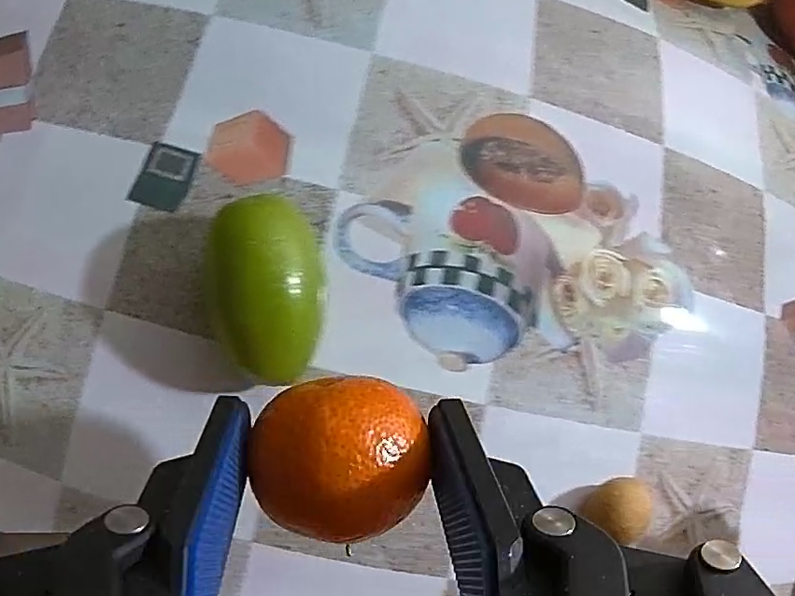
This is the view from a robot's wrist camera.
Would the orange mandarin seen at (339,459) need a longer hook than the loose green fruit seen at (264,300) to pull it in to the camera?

No

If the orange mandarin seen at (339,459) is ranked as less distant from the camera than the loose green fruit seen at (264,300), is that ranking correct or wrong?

Correct

